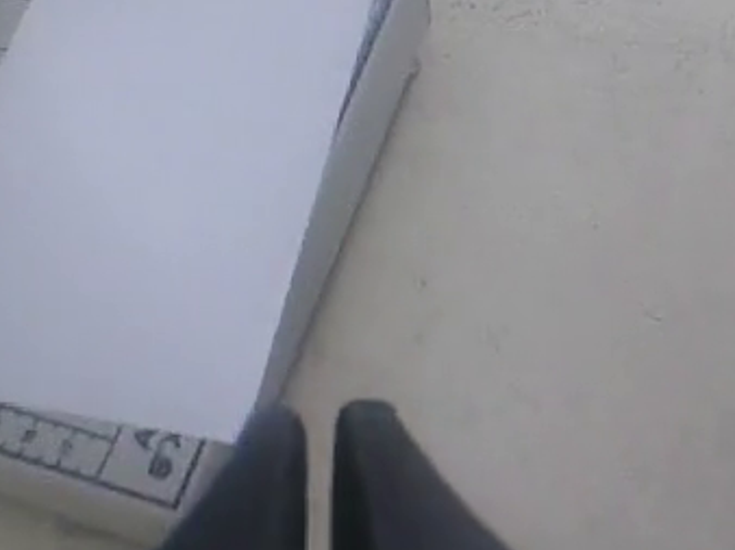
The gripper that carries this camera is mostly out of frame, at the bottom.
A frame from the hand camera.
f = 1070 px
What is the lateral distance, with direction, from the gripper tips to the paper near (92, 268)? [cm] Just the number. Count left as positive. +5.8
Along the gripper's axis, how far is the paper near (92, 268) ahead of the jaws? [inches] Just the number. 5.9
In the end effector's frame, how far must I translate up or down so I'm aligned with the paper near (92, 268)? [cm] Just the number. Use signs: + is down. +2.9
